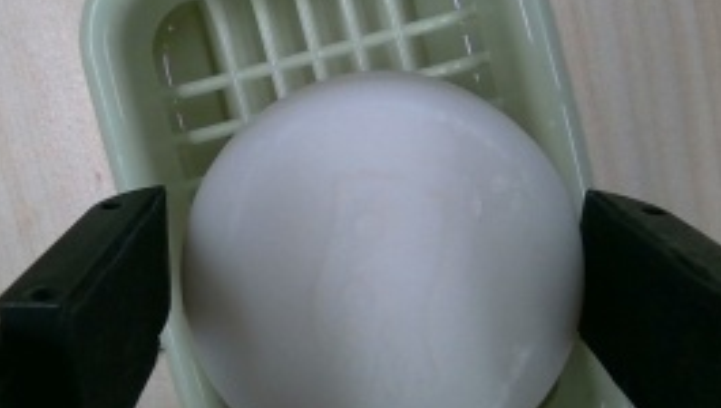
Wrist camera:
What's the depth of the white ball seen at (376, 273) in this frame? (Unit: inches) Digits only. 3.0
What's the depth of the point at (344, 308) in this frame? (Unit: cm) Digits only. 7.6
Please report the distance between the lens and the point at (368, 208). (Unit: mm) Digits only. 76
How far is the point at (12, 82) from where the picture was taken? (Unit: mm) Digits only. 133
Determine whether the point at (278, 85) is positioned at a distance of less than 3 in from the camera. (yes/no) no
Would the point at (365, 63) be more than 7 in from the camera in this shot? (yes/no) no
